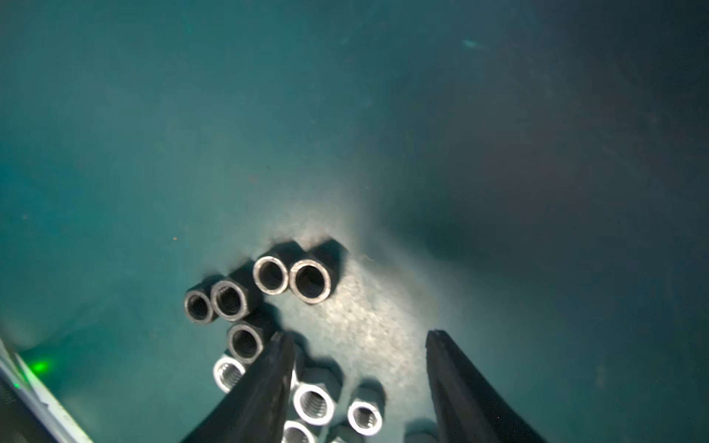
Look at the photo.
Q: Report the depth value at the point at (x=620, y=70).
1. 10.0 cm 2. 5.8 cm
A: 1. 10.0 cm
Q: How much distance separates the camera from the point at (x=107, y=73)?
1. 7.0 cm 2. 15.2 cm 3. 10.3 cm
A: 2. 15.2 cm
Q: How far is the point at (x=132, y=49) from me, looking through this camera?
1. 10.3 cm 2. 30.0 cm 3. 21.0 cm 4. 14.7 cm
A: 4. 14.7 cm
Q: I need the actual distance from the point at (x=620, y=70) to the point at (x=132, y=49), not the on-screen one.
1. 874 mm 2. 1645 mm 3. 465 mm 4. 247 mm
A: 4. 247 mm
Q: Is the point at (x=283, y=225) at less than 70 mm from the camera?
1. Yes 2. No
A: 2. No
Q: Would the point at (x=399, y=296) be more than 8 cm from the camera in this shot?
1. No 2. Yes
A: 2. Yes
